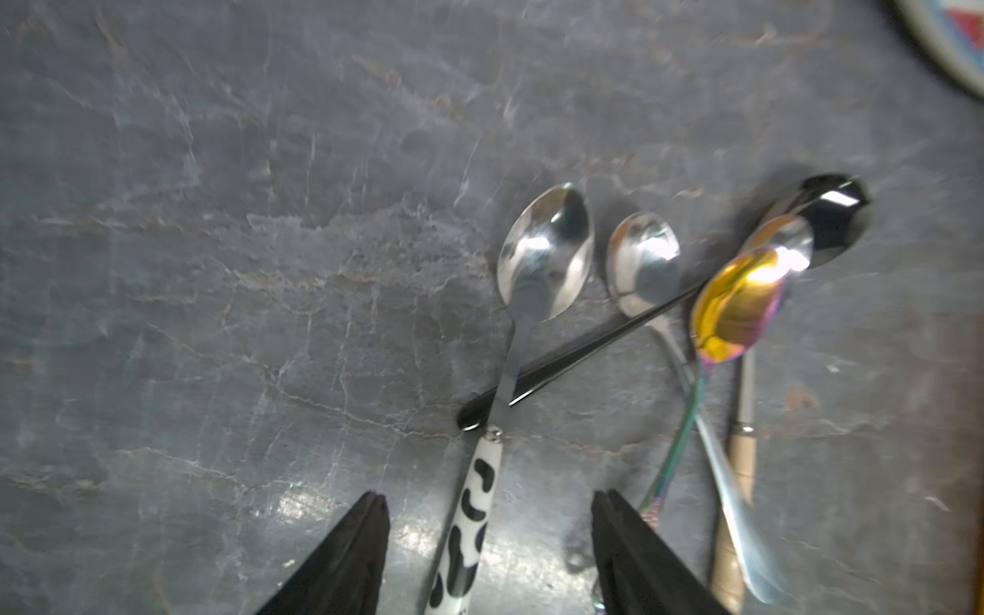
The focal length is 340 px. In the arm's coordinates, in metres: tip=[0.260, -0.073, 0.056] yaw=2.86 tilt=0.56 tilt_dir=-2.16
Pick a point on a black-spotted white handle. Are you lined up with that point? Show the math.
Black-spotted white handle: at (476, 507)
Spot straight below the gripper: (466, 446)
Offset right in the image ≈ 0.002 m
Offset up in the image ≈ -0.018 m
Image right, in the arm's axes = (cos(yaw), sin(yaw)) = (cos(2.86), sin(2.86)) = (-0.961, 0.278)
Image up, in the arm's axes = (-sin(yaw), cos(yaw)) = (-0.278, -0.961)
Move = offset right × image right + offset up × image up = 0.002 × (-0.961, 0.278) + (-0.018) × (-0.278, -0.961) = (0.003, 0.018) m
New position = tip + move = (0.260, -0.073) + (0.003, 0.018) = (0.263, -0.055) m
Length of the move = √(0.003² + 0.018²) = 0.018 m
Lined up (within 0.02 m)? 0.018 < 0.02, so yes
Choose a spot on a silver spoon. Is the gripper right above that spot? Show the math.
Silver spoon: at (545, 257)
Spot straight below the gripper: (466, 446)
Offset right in the image ≈ 0.032 m
Offset up in the image ≈ 0.074 m
Image right, in the arm's axes = (cos(yaw), sin(yaw)) = (cos(2.86), sin(2.86)) = (-0.961, 0.278)
Image up, in the arm's axes = (-sin(yaw), cos(yaw)) = (-0.278, -0.961)
Move = offset right × image right + offset up × image up = 0.032 × (-0.961, 0.278) + 0.074 × (-0.278, -0.961) = (-0.051, -0.062) m
New position = tip + move = (0.260, -0.073) + (-0.051, -0.062) = (0.209, -0.135) m
Length of the move = √((-0.051)² + (-0.062)²) = 0.080 m
Lined up (within 0.02 m)? 0.080 ≥ 0.02, so no
